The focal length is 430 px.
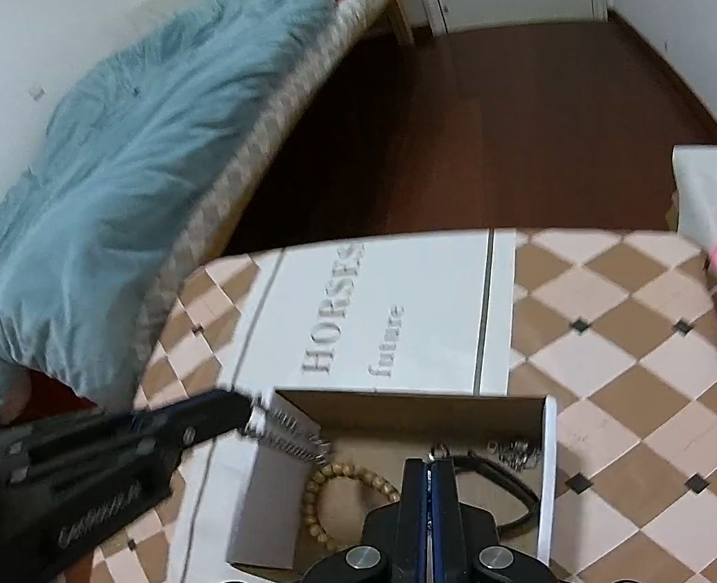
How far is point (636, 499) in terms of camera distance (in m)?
0.198

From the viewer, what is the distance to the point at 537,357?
28.5 cm

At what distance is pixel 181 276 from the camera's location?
0.592 metres

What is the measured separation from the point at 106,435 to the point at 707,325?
15.31 inches

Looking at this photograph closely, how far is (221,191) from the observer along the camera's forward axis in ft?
2.195

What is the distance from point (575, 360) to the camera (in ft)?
0.892

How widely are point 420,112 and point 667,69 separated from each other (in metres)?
0.949

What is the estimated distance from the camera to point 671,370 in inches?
9.29

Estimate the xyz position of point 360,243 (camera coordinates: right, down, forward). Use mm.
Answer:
(1, -48, 428)

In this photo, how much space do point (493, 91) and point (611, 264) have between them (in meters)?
1.322

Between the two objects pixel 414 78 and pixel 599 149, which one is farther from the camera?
pixel 414 78

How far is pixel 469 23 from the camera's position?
1883mm

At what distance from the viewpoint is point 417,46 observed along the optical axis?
6.308ft

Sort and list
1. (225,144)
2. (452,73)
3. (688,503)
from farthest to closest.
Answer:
(452,73) > (225,144) > (688,503)

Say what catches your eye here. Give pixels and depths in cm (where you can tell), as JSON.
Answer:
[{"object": "black watch", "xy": [507, 488], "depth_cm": 22.9}, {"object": "open white cardboard box", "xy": [546, 453], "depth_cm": 18.0}, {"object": "wooden bead bracelet", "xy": [331, 495]}, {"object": "blue quilt", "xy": [154, 155], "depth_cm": 57.0}, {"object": "silver chain", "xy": [286, 429]}, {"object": "table", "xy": [625, 335], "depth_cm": 26.6}]

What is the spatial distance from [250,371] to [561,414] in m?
0.269

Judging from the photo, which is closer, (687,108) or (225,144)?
(225,144)

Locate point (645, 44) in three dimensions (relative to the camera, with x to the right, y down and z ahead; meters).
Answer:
(1.098, -1.104, 1.262)
